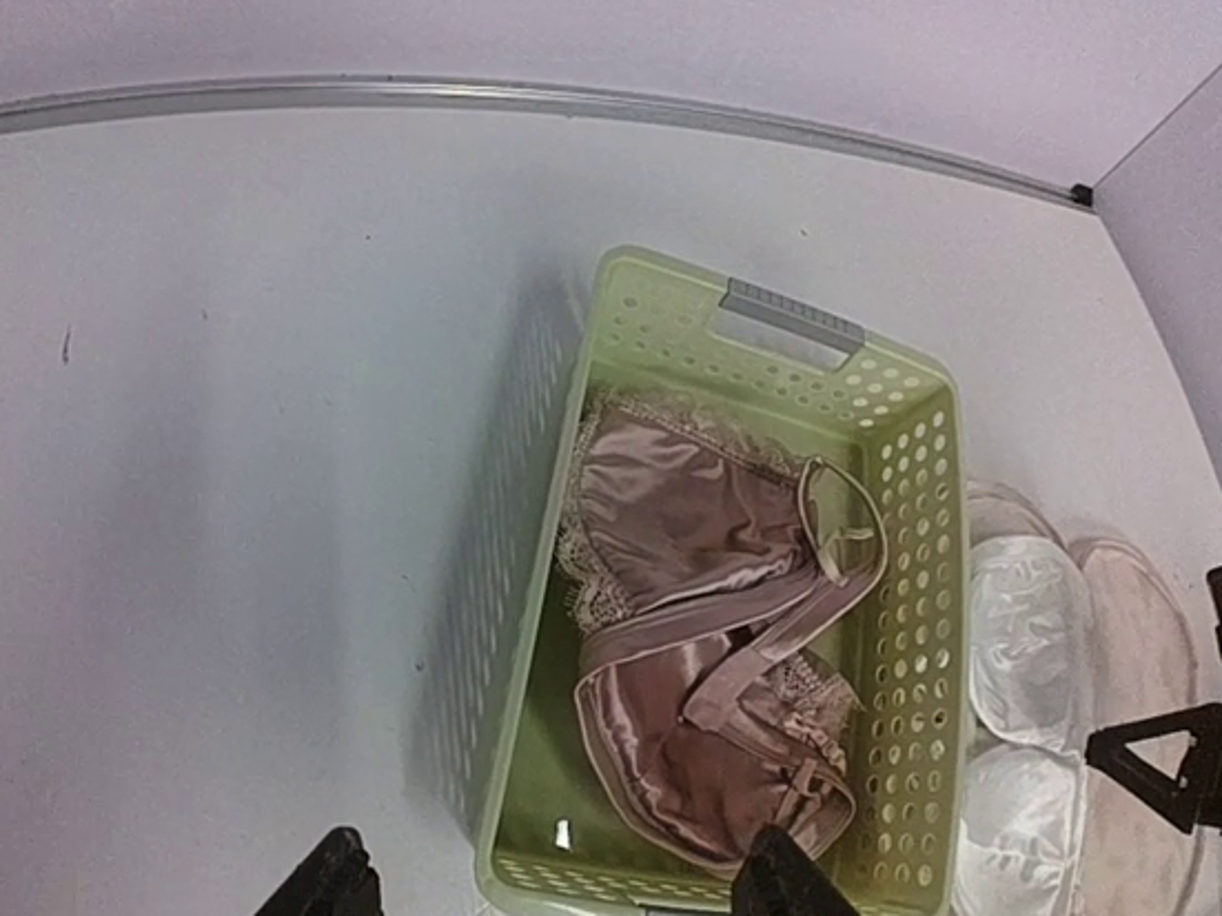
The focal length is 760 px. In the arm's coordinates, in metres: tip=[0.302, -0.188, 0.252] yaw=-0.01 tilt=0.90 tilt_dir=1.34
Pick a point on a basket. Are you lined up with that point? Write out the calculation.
Basket: at (810, 380)
Going straight down, the gripper lands at: (415, 821)
Error right in the image ≈ 0.192 m
Error up in the image ≈ 0.226 m
Image right, in the arm's axes = (cos(yaw), sin(yaw)) = (cos(-0.01), sin(-0.01)) = (1.000, -0.010)
Image up, in the arm's axes = (-sin(yaw), cos(yaw)) = (0.010, 1.000)
Move = error right * image right + error up * image up = 0.192 * (1.000, -0.010) + 0.226 * (0.010, 1.000) = (0.194, 0.224) m
Target = tip + move = (0.302, -0.188) + (0.194, 0.224) = (0.496, 0.036) m
Distance to move = sqrt(0.194^2 + 0.224^2) = 0.296 m
Lined up (within 0.02 m)? 0.296 >= 0.02, so no
